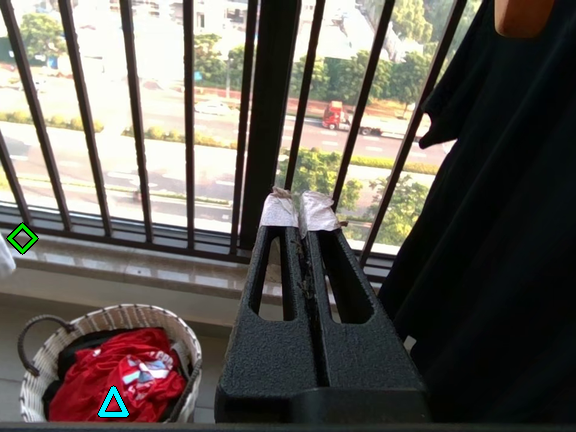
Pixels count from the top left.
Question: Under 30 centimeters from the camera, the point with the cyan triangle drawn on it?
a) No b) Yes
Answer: a

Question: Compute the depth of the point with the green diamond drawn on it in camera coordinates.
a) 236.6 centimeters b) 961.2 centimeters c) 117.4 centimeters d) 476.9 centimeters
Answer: c

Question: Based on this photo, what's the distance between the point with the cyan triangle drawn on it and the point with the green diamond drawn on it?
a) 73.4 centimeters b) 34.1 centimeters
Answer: a

